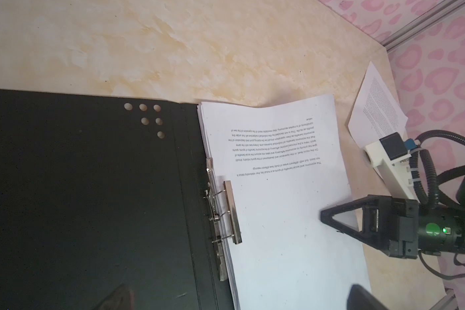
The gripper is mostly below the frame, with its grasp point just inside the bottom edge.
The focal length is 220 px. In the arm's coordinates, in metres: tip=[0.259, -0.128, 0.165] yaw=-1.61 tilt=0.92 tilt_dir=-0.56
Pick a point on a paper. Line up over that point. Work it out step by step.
Paper: pixel (295, 266)
Where the gripper would land: (150, 267)
Error right in the picture ~ 0.200 m
Error up in the picture ~ -0.010 m
Picture right, in the arm's axes = (cos(yaw), sin(yaw)) = (cos(-1.61), sin(-1.61)) = (-0.039, -0.999)
Picture up, in the arm's axes = (-sin(yaw), cos(yaw)) = (0.999, -0.039)
Move = error right * picture right + error up * picture up = 0.200 * (-0.039, -0.999) + (-0.010) * (0.999, -0.039) = (-0.018, -0.199) m
Target = tip + move = (0.259, -0.128) + (-0.018, -0.199) = (0.241, -0.327) m
Length of the move = sqrt((-0.018)**2 + (-0.199)**2) = 0.200 m
Lined up already (within 0.02 m)? 0.200 >= 0.02, so no
